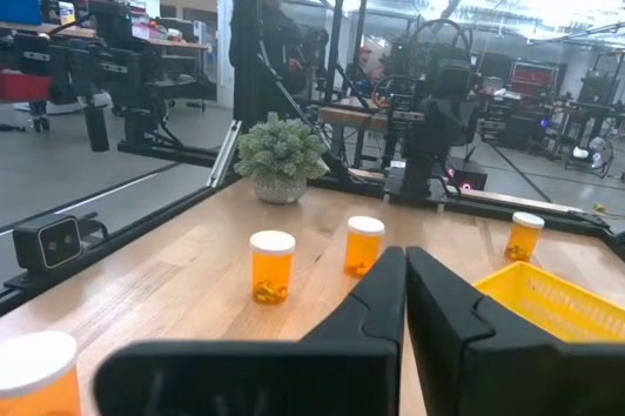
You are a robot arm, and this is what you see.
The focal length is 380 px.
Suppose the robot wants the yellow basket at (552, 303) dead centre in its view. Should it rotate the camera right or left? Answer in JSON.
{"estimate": "right"}
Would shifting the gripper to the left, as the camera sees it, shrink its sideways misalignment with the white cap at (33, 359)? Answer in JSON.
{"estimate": "yes"}
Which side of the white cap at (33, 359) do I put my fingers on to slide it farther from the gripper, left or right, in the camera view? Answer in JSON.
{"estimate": "right"}
